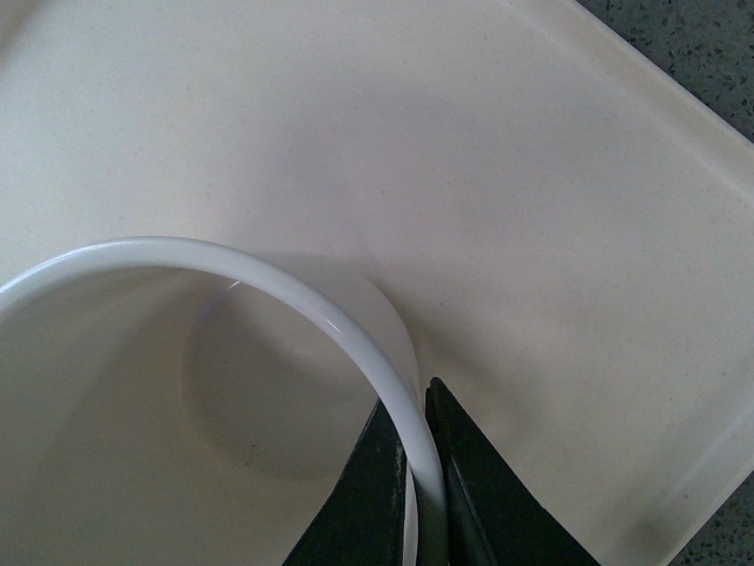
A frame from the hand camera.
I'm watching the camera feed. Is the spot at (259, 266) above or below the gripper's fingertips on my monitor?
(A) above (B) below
(A) above
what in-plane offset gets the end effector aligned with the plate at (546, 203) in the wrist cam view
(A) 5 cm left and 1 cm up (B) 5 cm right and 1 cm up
(B) 5 cm right and 1 cm up
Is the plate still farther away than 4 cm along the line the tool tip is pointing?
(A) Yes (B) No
(A) Yes
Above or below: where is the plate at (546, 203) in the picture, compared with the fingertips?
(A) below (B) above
(B) above
